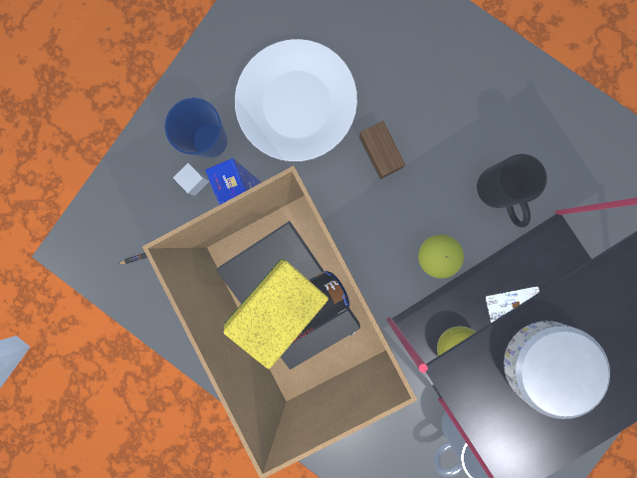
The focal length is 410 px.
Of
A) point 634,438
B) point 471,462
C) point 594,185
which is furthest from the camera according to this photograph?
point 634,438

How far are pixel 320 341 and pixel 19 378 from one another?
1441 millimetres

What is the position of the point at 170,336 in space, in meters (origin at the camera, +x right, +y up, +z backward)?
(-0.251, -0.165, -0.697)

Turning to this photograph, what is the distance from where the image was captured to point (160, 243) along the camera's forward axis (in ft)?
1.59

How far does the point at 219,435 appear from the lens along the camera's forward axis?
4.806 ft

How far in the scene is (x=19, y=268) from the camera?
1.51 meters

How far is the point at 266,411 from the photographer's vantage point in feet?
1.88

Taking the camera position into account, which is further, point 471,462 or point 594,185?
point 594,185

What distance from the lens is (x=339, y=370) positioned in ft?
2.23

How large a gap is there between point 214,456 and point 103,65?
147.7 cm

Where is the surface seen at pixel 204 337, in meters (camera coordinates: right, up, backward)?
(-0.140, -0.120, -0.503)

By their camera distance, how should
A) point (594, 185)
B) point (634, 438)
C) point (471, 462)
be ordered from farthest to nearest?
1. point (634, 438)
2. point (594, 185)
3. point (471, 462)

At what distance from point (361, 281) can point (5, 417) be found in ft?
5.18

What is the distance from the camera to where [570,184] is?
0.67 m

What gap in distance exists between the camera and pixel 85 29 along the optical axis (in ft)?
4.96

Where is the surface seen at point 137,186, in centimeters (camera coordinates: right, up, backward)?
(-31.0, 9.0, -70.4)

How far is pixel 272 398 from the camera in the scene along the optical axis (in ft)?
2.05

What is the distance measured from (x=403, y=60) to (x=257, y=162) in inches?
11.79

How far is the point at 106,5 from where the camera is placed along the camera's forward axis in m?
1.51

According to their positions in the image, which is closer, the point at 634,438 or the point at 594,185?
the point at 594,185

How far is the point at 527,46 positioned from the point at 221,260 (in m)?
0.62

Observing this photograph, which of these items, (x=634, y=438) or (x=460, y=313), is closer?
(x=460, y=313)

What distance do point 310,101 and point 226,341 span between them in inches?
16.06
